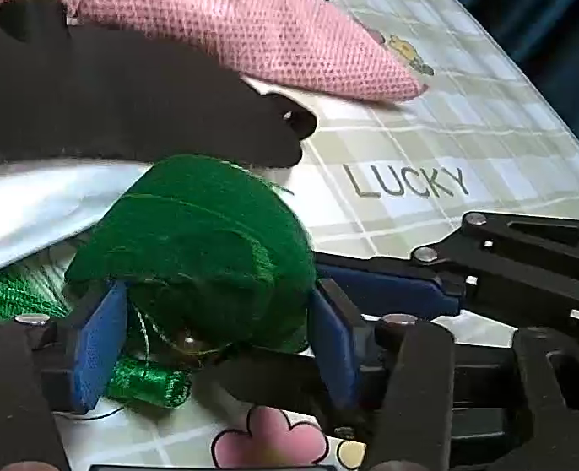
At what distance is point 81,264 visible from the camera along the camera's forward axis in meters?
0.16

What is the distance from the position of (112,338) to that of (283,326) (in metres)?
0.05

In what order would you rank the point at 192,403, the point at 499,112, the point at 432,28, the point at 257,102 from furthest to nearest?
the point at 432,28 → the point at 499,112 → the point at 257,102 → the point at 192,403

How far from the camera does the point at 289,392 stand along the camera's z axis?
16.9 centimetres

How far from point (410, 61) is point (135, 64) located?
257 mm

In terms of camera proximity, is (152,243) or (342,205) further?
(342,205)

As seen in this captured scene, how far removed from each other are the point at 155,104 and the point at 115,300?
0.12 m

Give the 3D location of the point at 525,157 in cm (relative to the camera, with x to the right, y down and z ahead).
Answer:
(17.7, -5.3, 44.8)

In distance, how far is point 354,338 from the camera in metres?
0.12

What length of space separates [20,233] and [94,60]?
0.09 metres

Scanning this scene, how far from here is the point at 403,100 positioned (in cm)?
36.9

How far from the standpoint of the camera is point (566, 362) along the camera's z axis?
9.0cm

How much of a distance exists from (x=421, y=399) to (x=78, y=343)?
0.06 metres

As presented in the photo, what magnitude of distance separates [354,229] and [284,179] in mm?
39

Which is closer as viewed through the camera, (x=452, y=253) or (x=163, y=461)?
(x=163, y=461)

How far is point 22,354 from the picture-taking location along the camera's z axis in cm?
9.1

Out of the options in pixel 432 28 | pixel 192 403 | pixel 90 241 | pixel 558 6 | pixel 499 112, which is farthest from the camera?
pixel 558 6

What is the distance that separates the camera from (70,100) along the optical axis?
0.20 m

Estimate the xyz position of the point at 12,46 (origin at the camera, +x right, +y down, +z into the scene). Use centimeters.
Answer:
(-9.9, -6.6, 20.4)

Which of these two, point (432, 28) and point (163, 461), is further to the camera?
point (432, 28)

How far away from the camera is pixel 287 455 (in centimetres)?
19.5

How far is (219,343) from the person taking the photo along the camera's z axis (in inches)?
6.64

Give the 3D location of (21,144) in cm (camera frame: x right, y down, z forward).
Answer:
(-8.1, -2.6, 17.9)
